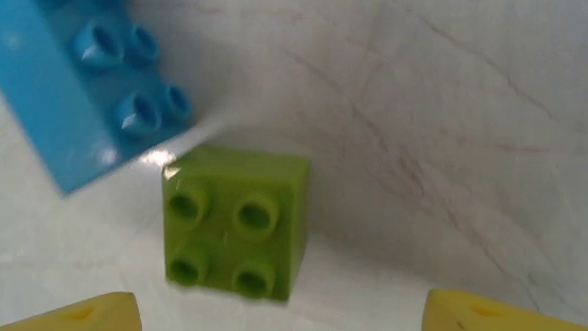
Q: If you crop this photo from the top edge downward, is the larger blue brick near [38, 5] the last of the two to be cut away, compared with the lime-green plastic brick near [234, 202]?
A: no
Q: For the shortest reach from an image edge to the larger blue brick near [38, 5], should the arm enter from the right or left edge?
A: left
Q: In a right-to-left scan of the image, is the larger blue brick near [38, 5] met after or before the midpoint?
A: after
